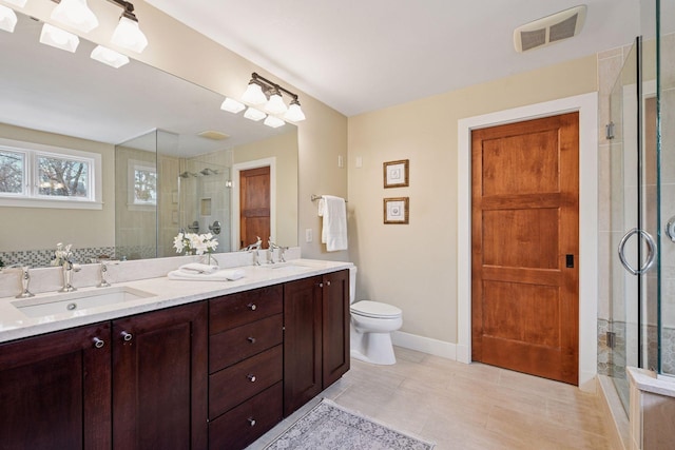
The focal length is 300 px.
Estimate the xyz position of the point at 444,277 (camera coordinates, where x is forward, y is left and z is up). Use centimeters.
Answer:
(266, -94, -46)

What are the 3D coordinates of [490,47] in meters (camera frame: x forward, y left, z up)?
(2.01, -1.02, 1.18)

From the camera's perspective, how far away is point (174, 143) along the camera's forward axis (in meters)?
1.79

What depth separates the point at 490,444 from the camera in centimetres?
159

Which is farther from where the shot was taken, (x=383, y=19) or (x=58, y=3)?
(x=383, y=19)

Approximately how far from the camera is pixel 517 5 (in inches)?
64.1

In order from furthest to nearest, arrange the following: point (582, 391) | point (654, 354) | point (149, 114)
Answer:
point (582, 391)
point (149, 114)
point (654, 354)

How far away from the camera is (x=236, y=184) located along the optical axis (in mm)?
2123

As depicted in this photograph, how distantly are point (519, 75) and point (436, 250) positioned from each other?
152cm

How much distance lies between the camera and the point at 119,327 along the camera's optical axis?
1051mm

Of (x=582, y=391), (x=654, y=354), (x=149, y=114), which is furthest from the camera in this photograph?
(x=582, y=391)

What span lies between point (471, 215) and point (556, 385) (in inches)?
54.1

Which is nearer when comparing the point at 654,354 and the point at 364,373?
the point at 654,354

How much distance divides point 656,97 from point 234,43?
91.5 inches

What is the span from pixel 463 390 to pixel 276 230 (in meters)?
1.79

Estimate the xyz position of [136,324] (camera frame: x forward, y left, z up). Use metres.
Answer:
(1.10, 0.73, -0.36)

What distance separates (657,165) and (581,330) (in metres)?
1.27

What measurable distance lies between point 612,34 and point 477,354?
95.8 inches

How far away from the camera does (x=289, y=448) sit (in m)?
1.53

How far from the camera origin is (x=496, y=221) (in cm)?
248

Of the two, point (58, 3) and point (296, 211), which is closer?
point (58, 3)

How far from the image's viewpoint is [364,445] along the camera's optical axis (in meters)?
1.56

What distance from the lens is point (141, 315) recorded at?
1.11 meters
